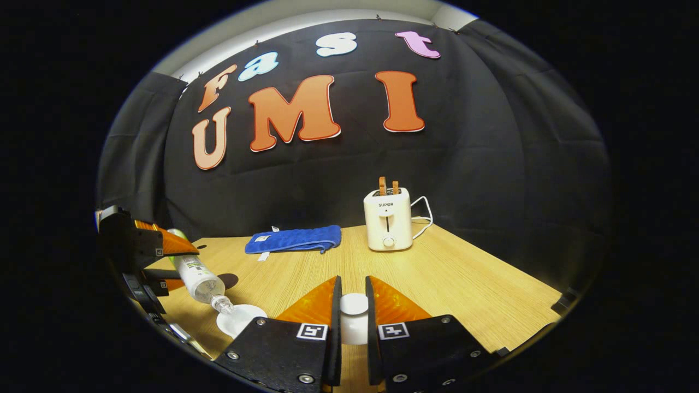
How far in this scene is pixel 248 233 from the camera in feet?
2.19

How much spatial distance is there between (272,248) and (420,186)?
0.57m

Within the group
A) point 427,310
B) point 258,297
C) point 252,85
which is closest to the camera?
point 427,310

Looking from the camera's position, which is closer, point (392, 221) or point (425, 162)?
point (392, 221)

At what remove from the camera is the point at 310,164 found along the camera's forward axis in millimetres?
598

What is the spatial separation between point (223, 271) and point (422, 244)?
561 mm

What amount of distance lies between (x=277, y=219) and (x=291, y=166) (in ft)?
0.80

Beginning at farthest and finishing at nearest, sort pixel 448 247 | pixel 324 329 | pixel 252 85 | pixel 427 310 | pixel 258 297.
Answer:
pixel 252 85
pixel 448 247
pixel 258 297
pixel 427 310
pixel 324 329

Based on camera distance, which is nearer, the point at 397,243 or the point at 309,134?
the point at 397,243

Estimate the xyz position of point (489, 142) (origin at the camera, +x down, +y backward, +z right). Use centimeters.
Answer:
(-23.9, -45.4, 50.2)

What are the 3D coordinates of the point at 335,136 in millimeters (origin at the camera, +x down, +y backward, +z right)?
(-254, -574, -52)

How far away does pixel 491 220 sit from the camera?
496 millimetres

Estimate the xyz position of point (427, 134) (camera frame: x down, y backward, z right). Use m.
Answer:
(-0.280, -0.559, 0.286)

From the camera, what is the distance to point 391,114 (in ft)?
1.79

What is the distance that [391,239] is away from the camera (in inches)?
15.77

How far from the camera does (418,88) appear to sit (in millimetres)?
510

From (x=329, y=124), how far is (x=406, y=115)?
27.9 cm

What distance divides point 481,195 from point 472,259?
0.36 meters

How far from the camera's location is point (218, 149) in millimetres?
575

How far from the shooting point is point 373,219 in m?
0.42

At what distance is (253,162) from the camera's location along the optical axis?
0.59m

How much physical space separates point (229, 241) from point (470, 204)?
101.3cm

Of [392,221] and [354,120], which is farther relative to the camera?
[354,120]
